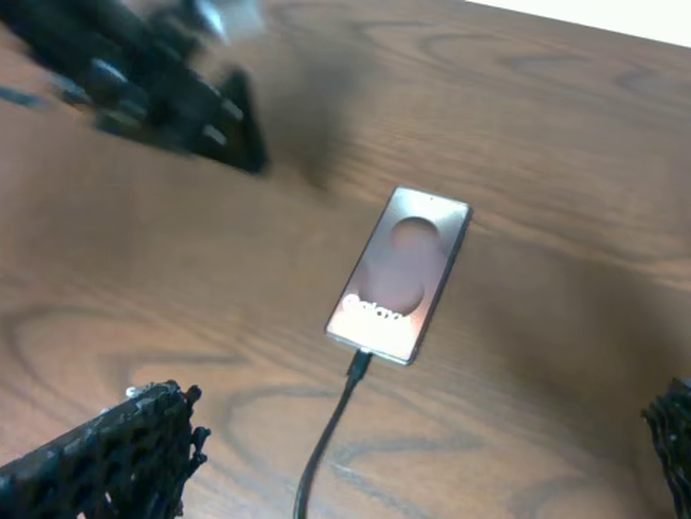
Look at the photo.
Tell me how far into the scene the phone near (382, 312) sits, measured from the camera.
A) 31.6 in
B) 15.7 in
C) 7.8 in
B)
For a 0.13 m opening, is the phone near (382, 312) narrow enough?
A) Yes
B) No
A)
